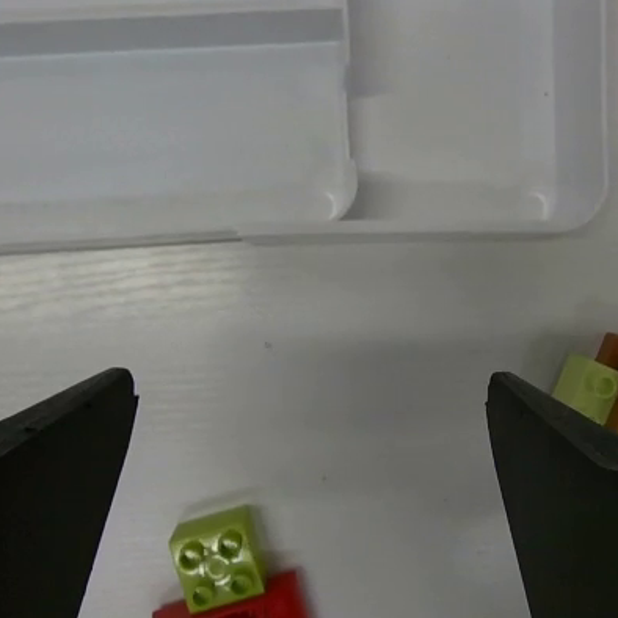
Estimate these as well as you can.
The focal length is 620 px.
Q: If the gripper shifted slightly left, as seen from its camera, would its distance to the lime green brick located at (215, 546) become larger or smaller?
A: Smaller.
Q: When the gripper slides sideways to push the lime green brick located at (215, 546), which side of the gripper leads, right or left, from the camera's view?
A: Left.
